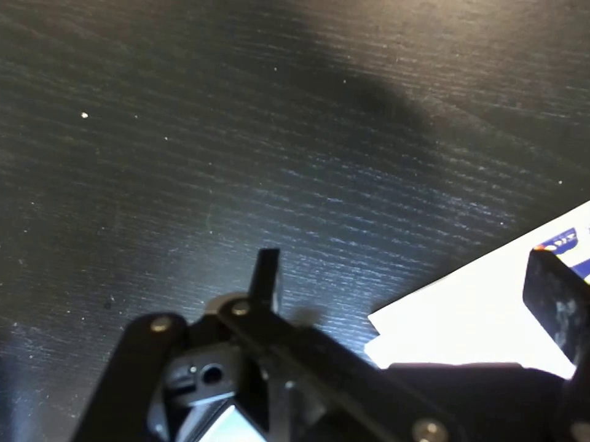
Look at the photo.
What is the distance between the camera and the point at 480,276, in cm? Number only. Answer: 27.1
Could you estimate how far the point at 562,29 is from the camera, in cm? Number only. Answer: 21.8
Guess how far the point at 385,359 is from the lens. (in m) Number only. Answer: 0.302
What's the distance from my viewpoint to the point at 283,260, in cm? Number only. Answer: 28.3
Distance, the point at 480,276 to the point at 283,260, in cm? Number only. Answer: 12.2
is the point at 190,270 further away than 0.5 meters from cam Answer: Nope
